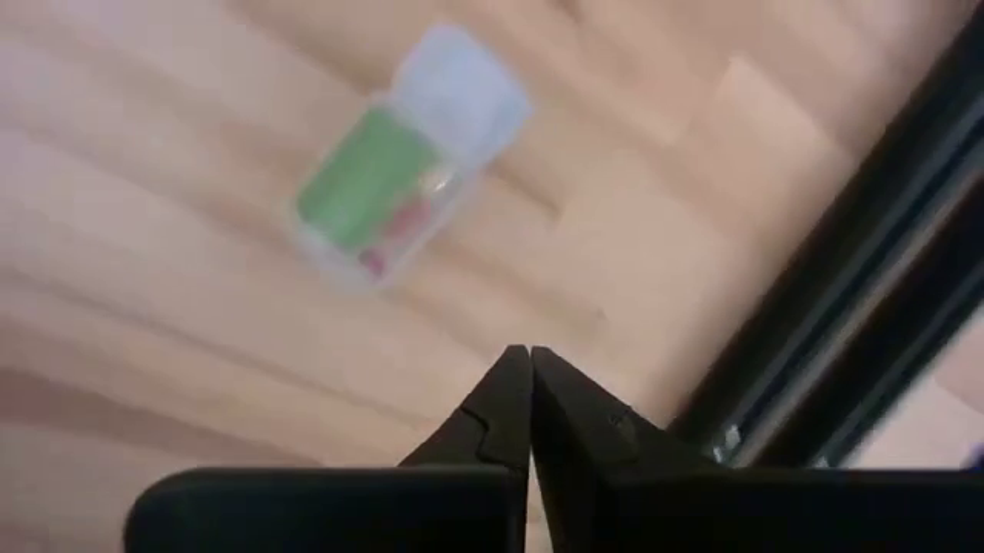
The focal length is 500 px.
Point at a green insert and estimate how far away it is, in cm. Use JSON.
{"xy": [371, 171], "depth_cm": 14.1}
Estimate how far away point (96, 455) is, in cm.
15.2
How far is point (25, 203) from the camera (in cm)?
12.4
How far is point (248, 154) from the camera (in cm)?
13.2
